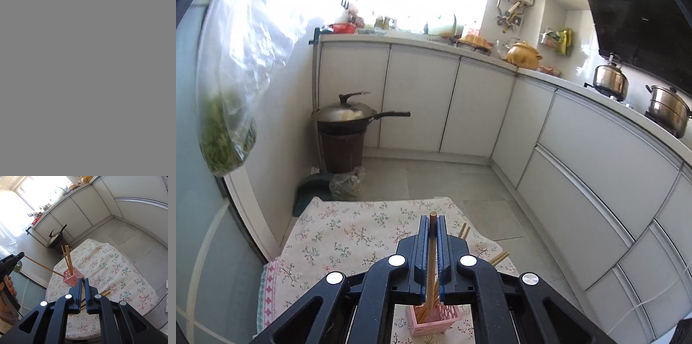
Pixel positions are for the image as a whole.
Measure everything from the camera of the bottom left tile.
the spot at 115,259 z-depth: 15.4 inches.
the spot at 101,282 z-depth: 14.1 inches.
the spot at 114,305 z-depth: 2.8 inches.
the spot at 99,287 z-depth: 13.7 inches.
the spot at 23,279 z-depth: 19.2 inches.
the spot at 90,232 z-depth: 53.3 inches.
